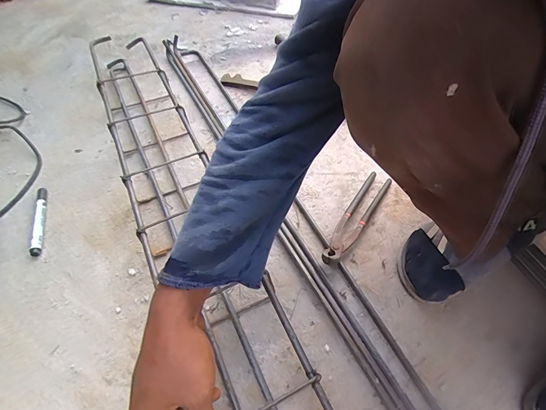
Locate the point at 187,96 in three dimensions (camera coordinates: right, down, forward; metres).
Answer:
(-0.204, -0.262, 0.803)

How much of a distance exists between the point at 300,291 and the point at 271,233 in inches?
6.38

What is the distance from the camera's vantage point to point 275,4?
1055 millimetres

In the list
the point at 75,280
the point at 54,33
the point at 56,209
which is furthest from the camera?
the point at 54,33

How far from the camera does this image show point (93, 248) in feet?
1.869

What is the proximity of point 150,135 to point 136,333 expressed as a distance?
42.8 cm

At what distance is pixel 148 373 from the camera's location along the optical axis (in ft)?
0.978

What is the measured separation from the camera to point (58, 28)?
1.095 m

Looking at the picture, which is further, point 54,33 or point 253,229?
point 54,33

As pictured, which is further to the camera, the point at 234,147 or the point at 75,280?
the point at 75,280

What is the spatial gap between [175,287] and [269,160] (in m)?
0.151

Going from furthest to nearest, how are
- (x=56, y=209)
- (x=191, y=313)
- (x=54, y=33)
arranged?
(x=54, y=33) > (x=56, y=209) > (x=191, y=313)

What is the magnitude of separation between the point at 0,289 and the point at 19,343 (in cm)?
10.5

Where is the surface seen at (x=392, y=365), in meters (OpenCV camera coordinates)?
(0.160, 0.212, 0.415)

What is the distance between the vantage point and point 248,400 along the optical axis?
0.403m

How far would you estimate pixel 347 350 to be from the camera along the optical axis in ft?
1.405

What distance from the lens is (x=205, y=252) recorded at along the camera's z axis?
319mm

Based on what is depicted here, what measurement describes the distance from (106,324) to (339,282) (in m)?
0.342

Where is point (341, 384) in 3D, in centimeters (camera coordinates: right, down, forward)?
(8.8, 22.8, 40.4)

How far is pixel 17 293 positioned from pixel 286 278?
410 mm

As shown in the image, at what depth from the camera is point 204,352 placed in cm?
30.8

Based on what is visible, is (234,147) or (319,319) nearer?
(234,147)

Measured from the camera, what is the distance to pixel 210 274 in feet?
1.059
